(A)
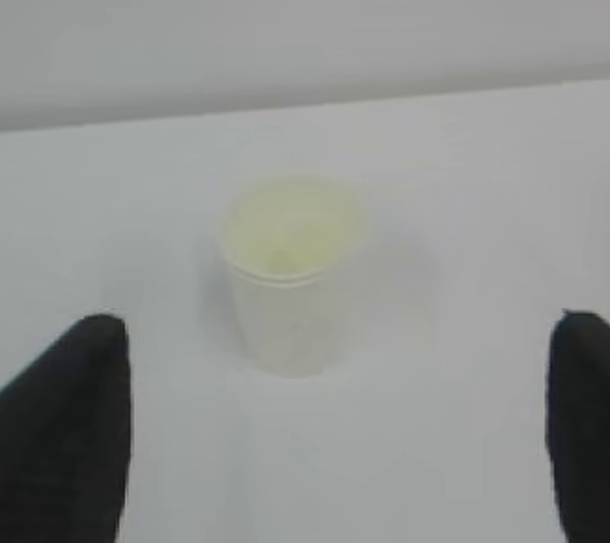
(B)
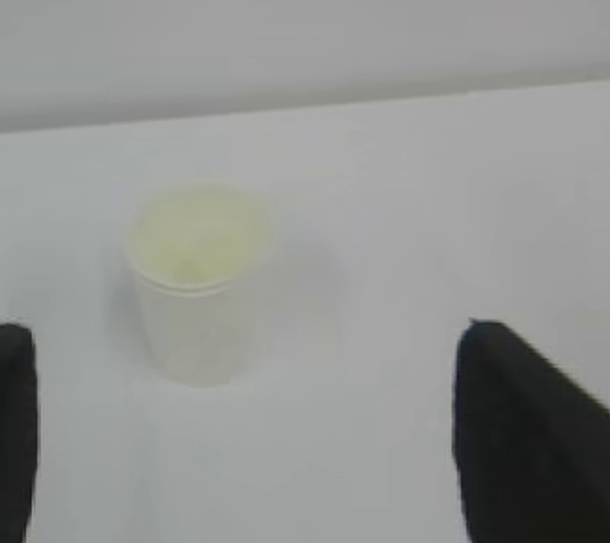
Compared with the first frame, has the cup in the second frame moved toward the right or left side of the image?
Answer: left
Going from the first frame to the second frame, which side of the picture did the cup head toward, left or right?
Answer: left
